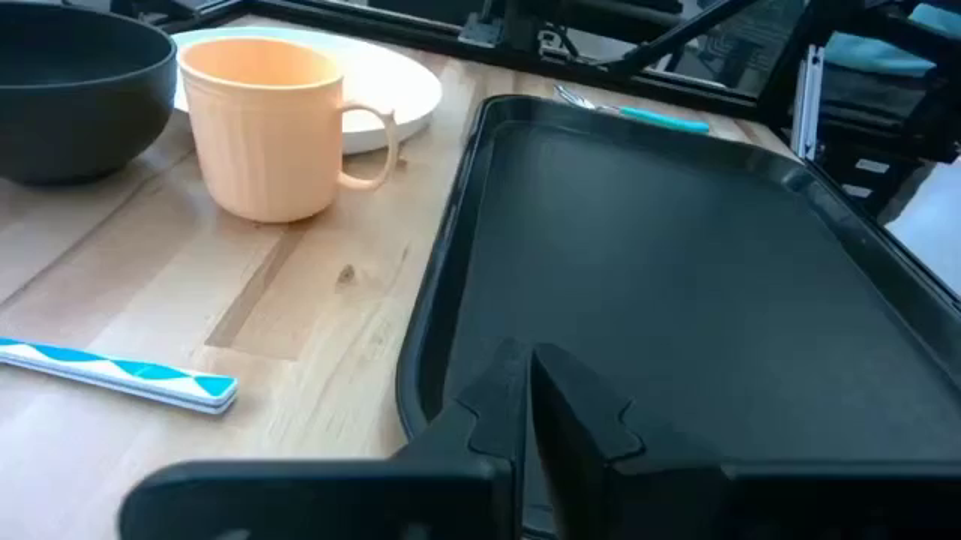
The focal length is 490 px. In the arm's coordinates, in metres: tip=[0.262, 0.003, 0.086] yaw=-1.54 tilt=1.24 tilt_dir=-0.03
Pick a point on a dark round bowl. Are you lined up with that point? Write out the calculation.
Dark round bowl: pixel (87, 62)
Where the gripper would land, going straight down: (467, 530)
Gap right in the picture ≈ -0.271 m
Gap up in the picture ≈ 0.266 m
Picture right, in the arm's axes = (cos(yaw), sin(yaw)) = (cos(-1.54), sin(-1.54)) = (0.031, -1.000)
Picture up, in the arm's axes = (-sin(yaw), cos(yaw)) = (1.000, 0.031)
Move = gap right × picture right + gap up × picture up = -0.271 × (0.031, -1.000) + 0.266 × (1.000, 0.031) = (0.258, 0.279) m
Goal = tip + move = (0.262, 0.003) + (0.258, 0.279) = (0.520, 0.282) m
Length of the move = √(0.258² + 0.279²) = 0.380 m
Lined up (within 0.02 m)? 0.380 ≥ 0.02, so no
